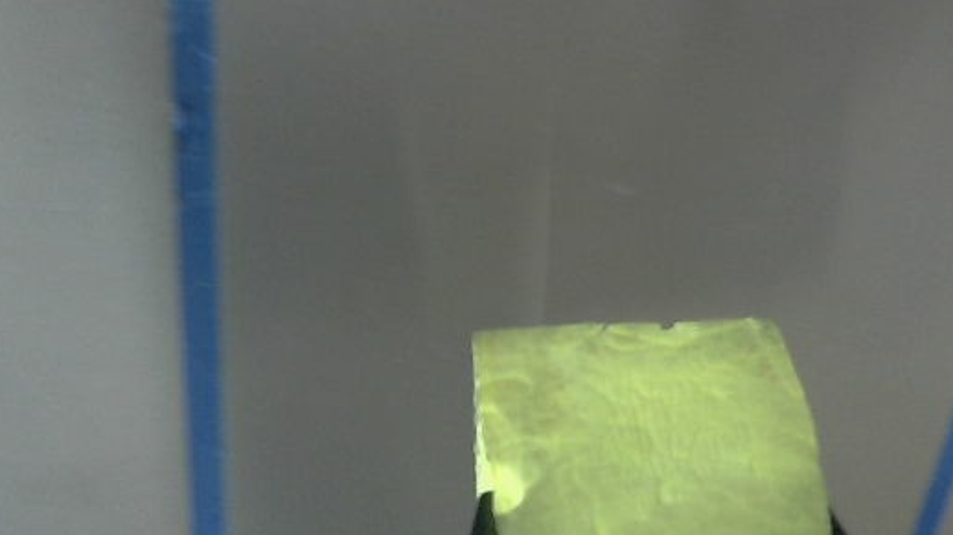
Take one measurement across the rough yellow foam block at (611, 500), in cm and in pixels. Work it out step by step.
True span ≈ 5.2 cm
Opposite edges: (495, 504), (824, 493)
Span in pixels = √((824 − 495)² + (504 − 493)²) = 329 px
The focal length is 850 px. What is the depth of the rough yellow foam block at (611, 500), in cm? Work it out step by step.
Depth = focal length × true span / span in pixels = 850 × 5.2 / 329 = 13.4 cm
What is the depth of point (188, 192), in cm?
22.1
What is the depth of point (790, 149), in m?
0.241
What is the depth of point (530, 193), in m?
0.235
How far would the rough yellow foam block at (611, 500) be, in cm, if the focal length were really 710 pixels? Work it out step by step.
Depth = focal length × true span / span in pixels = 710 × 5.2 / 329 = 11.2 cm
